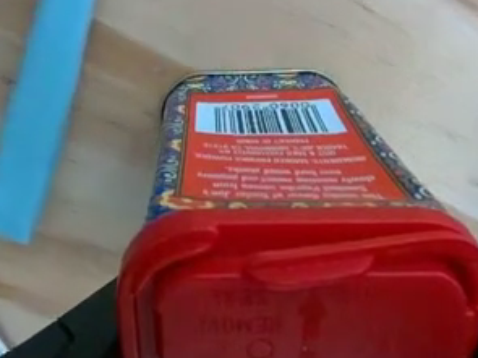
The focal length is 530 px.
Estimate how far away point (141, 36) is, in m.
0.131
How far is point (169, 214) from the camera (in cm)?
6.5
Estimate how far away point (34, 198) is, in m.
0.139
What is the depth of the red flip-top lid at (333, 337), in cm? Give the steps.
True size ≈ 4.5 cm
Edges: (122, 337), (475, 337)
Apparent size = 475 − 122 = 353 px
Distance = focal length × true size / apparent size = 530 × 4.5 / 353 = 6.8 cm
